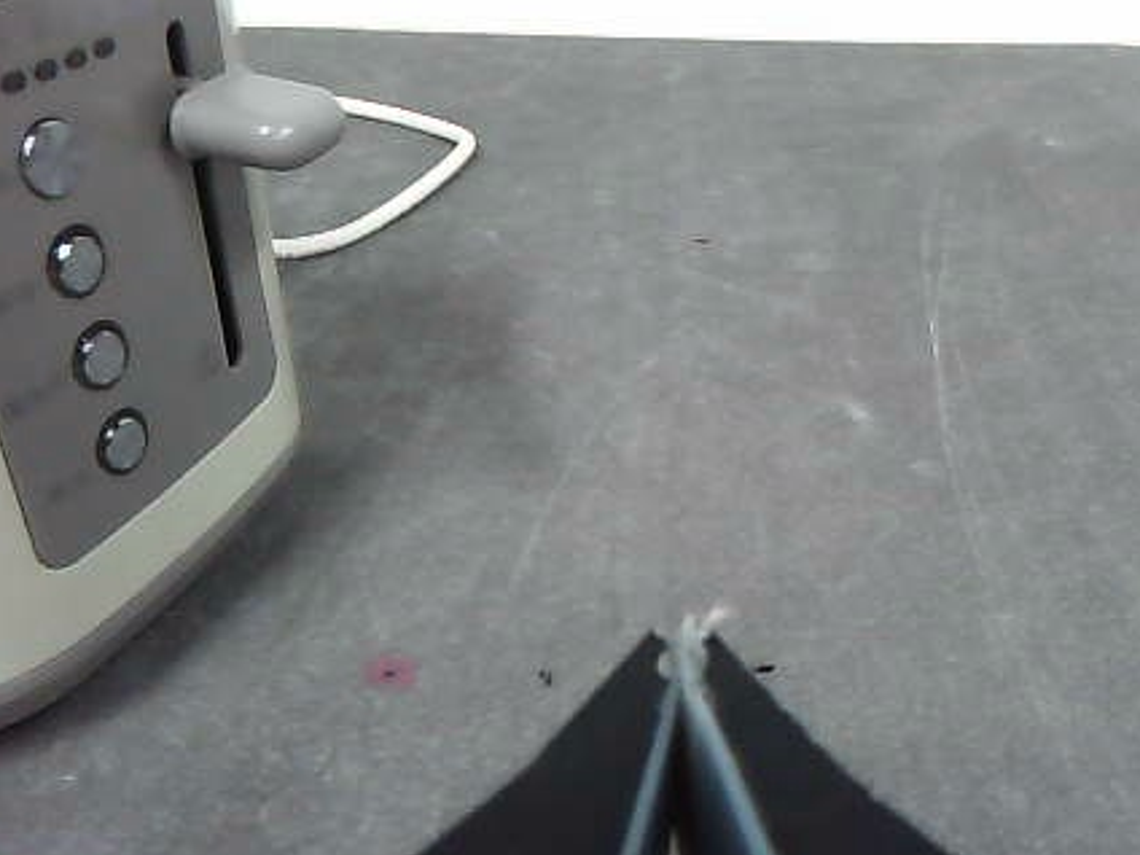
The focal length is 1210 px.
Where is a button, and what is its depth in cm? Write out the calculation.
Position in the image: (73, 256)
Edges: (76, 229), (76, 297)
Size in pixels = 297 - 229 = 68 px
Physical size ≈ 1.3 cm
Depth = focal length · physical size / size in pixels = 1210 · 1.3 / 68 = 23.1 cm
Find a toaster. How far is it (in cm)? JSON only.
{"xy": [63, 391], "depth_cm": 23.4}
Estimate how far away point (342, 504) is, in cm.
34.0
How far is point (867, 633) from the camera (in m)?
0.31
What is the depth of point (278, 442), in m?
0.31
